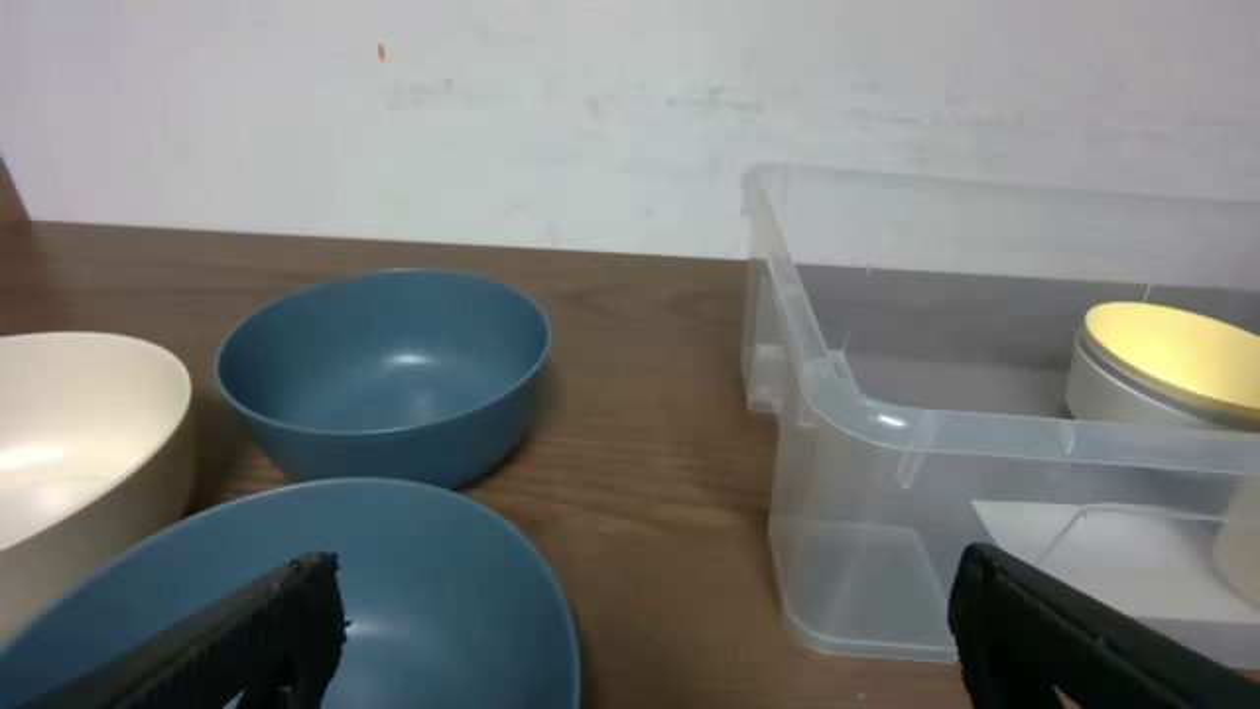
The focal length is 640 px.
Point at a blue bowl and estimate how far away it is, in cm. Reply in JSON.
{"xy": [378, 371], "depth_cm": 40.4}
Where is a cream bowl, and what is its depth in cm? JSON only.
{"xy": [93, 385], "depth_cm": 32.2}
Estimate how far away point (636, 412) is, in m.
0.405
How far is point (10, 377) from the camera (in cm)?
31.3
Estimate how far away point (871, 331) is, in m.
0.463
